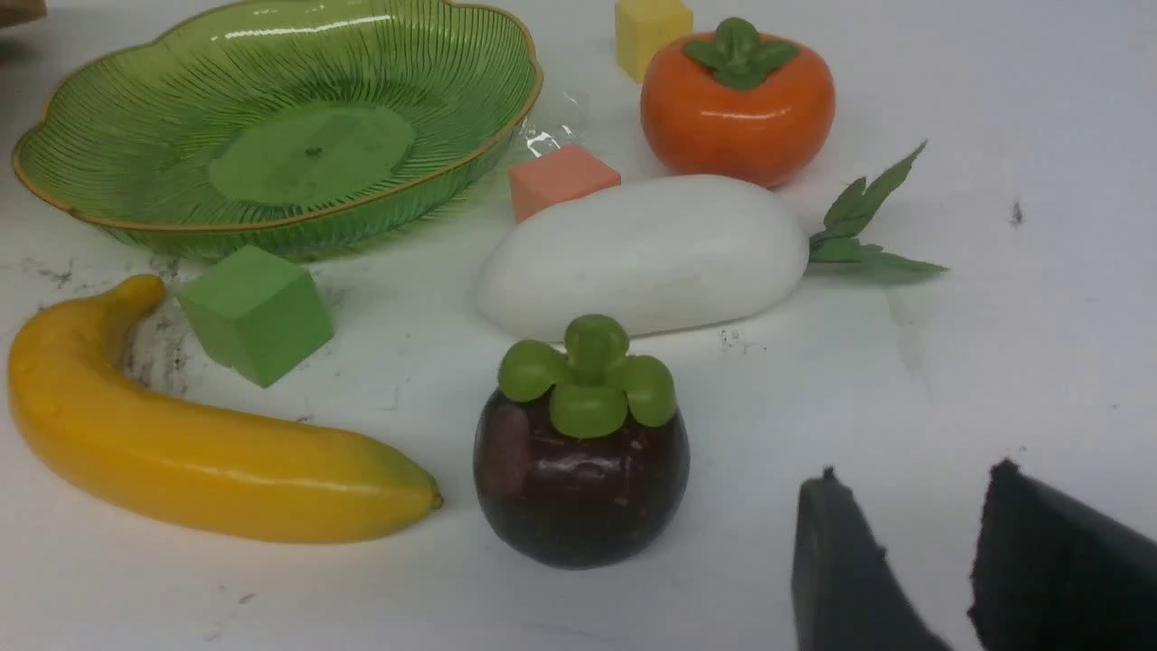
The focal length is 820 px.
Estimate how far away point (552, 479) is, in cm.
21.8
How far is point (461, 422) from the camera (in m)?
0.295
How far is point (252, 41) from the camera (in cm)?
48.0
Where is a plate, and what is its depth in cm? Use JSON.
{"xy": [283, 129], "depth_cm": 45.3}
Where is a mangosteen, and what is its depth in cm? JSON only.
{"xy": [580, 439], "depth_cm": 22.0}
